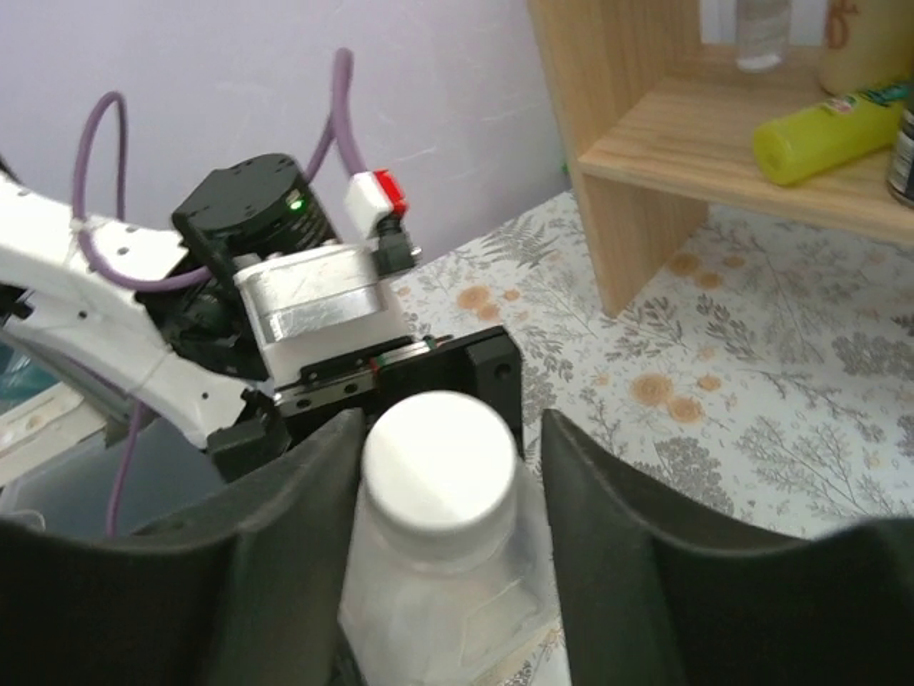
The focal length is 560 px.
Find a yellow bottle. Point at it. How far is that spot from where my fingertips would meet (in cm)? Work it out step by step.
Where the fingertips would meet: at (452, 421), depth ≈ 14.9 cm
Yellow bottle: at (797, 146), depth ≈ 36.3 cm
Forward = object depth − fingertip depth = 36.3 − 14.9 = 21.4 cm
Right of the fingertips ≈ 22.4 cm
Down from the fingertips ≈ -15.2 cm
Total distance = √(forward² + right² + down²) = √(21.4² + 22.4² + (-15.2)²) = 34.5 cm
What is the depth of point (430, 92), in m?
0.723
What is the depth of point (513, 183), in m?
0.845
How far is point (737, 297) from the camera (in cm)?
60.5
